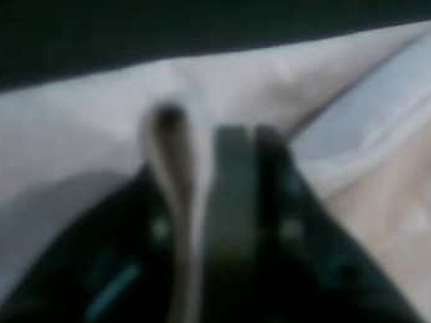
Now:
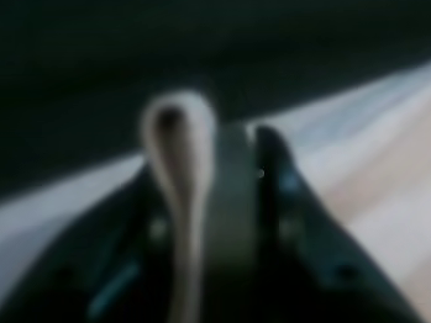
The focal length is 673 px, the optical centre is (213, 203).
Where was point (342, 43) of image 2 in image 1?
out of view
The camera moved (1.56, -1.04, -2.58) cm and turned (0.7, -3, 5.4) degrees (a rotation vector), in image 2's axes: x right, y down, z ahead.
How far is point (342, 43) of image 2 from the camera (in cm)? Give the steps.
Match in image 1: out of view, so can't triangulate
Depth by eye ≈ 19.0 cm
